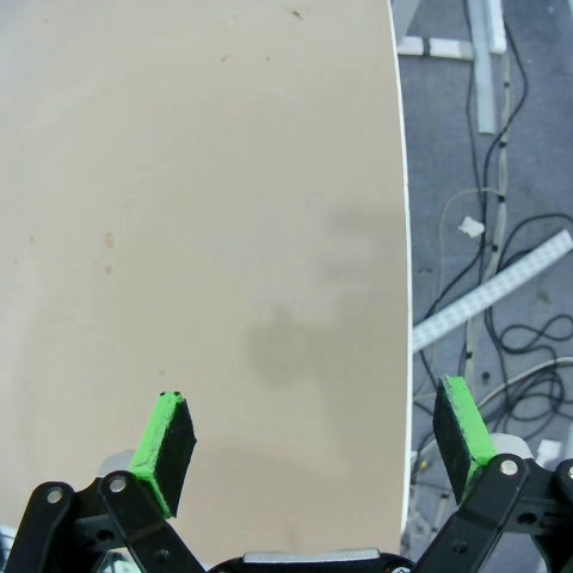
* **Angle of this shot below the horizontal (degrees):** 84
